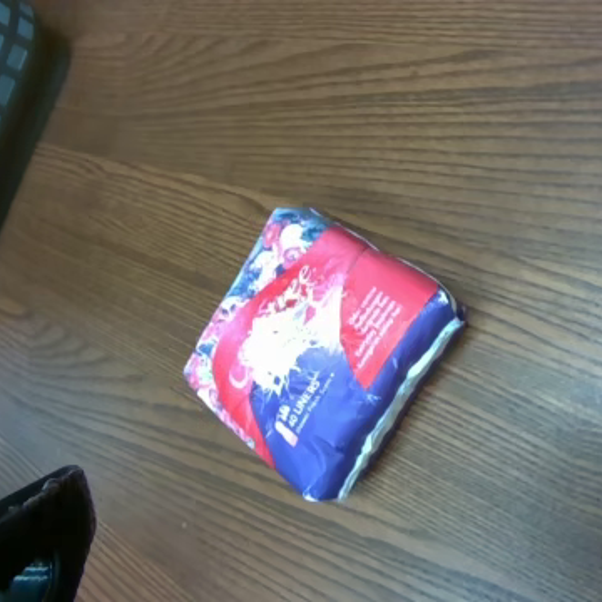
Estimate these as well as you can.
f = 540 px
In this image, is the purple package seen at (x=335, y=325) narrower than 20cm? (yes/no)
yes
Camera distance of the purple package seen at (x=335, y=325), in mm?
284mm
